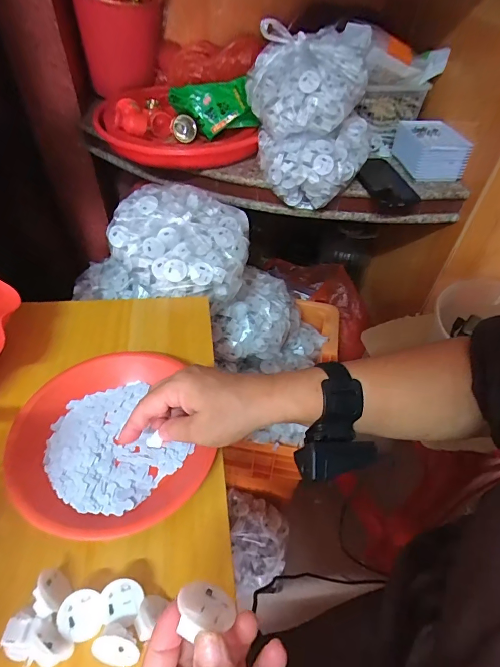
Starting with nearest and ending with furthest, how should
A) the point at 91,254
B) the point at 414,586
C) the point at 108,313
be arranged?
the point at 414,586 → the point at 108,313 → the point at 91,254

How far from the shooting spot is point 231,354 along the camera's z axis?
665 mm

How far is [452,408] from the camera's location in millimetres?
331

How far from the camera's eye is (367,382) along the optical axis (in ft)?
1.108

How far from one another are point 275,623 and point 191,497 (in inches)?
21.08

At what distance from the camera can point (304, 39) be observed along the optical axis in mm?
598

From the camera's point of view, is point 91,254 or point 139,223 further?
point 91,254

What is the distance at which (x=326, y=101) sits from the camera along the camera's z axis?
1.915 ft

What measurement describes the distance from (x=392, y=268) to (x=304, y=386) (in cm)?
99.3

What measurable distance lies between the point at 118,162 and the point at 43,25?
0.247m

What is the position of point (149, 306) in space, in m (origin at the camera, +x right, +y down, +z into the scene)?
(-0.141, -0.039, 0.538)

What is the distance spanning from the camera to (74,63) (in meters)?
0.786

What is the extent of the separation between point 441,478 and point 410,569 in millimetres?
313

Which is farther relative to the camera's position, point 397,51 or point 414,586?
point 397,51

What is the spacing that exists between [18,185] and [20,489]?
0.760 meters

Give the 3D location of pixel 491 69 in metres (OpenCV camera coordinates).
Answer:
(0.468, -0.512, 0.740)

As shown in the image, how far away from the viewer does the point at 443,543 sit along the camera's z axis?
31.1 cm

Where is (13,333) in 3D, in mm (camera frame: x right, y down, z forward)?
(-291, 0, 470)

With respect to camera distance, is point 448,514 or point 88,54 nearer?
point 448,514

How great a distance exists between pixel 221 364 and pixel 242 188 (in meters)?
0.334

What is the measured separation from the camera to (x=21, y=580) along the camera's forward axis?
308 millimetres

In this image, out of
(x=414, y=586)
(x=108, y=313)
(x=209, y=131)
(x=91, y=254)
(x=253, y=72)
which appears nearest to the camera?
(x=414, y=586)

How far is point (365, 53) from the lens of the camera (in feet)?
2.035
